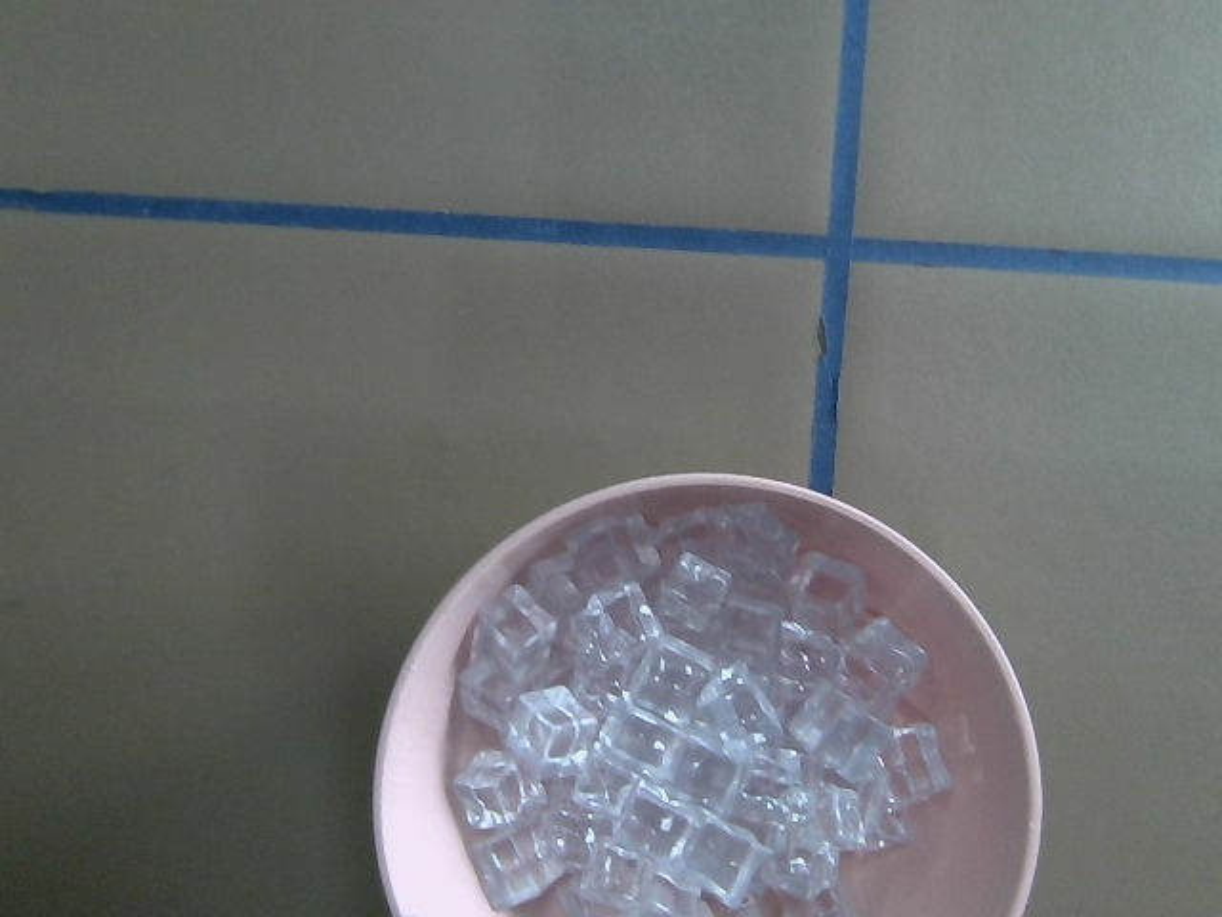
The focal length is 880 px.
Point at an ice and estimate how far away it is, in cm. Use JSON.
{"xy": [554, 730], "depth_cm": 30.7}
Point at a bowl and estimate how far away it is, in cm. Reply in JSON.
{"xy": [969, 864], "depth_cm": 28.8}
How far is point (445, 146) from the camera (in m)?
0.37
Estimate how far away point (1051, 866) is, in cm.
35.8
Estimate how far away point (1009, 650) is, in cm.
36.0
